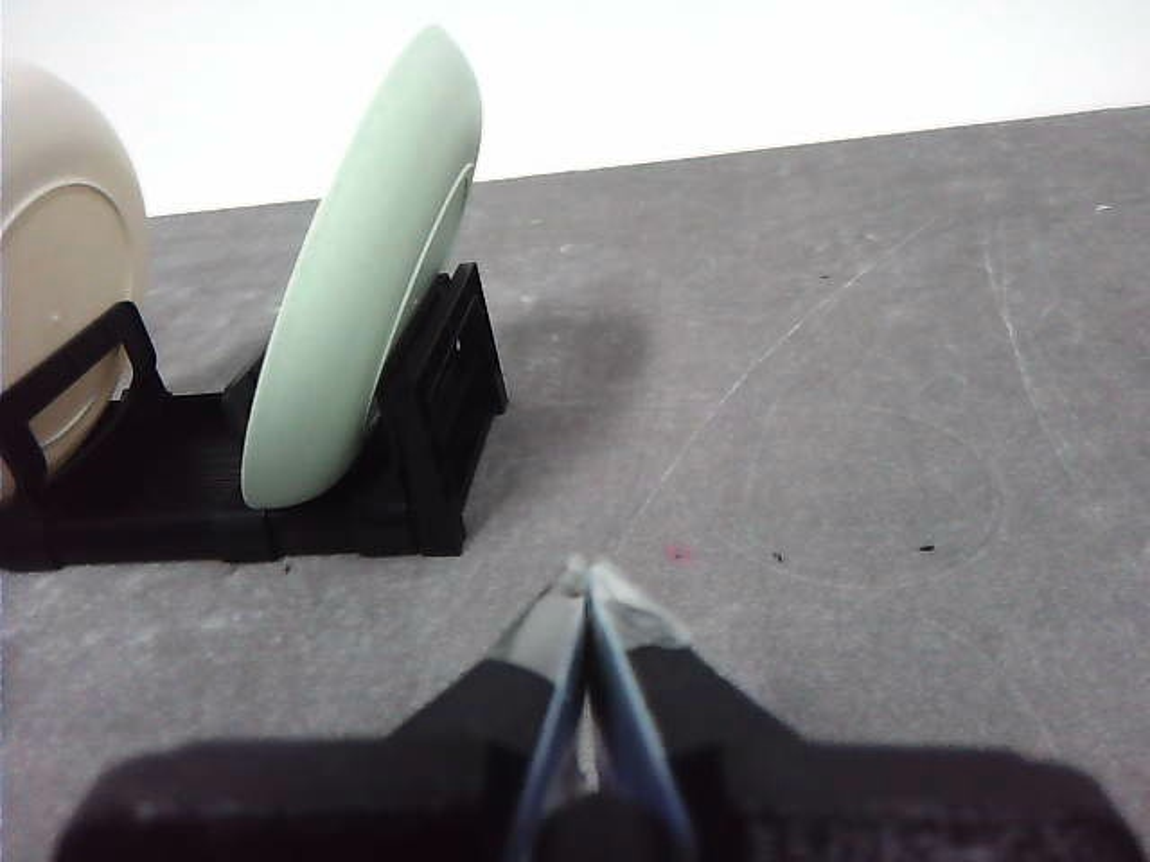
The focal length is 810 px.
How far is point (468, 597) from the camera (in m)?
0.31
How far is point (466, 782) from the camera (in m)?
0.05
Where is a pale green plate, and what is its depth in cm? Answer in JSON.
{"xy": [381, 232], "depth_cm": 24.6}
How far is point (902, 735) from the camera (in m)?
0.23
